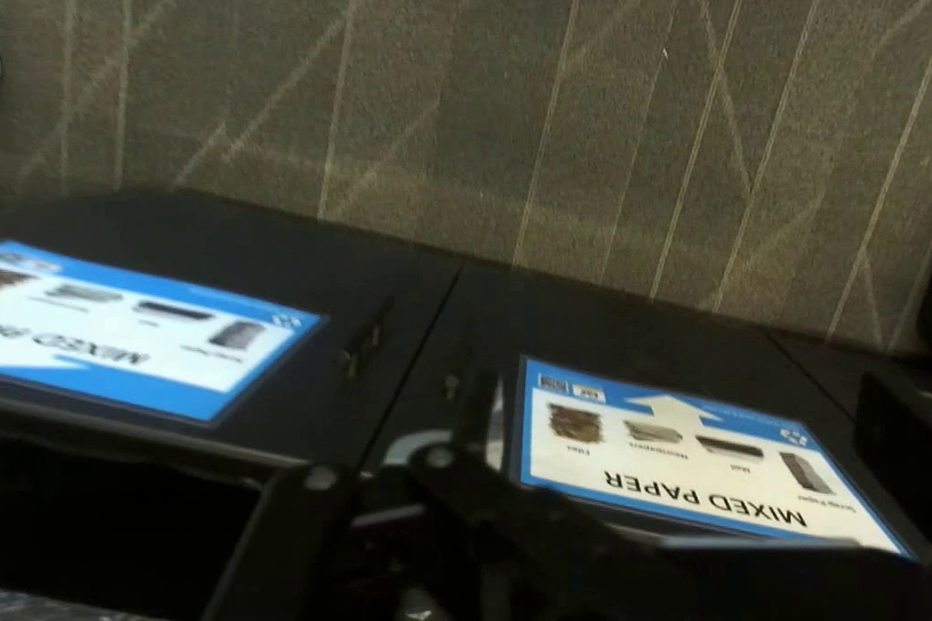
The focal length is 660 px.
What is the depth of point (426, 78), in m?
0.983
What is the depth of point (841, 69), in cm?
99.4
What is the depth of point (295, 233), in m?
0.879
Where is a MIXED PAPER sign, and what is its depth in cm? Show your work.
Pixel: (688, 459)
Opposite edges: (518, 419), (868, 502)
Apparent span = sqrt((868 - 518)**2 + (502 - 419)**2) = 360 px
Actual span ~ 28.5 cm
Distance = focal length * actual span / apparent span = 660 * 28.5 / 360 = 52.2 cm
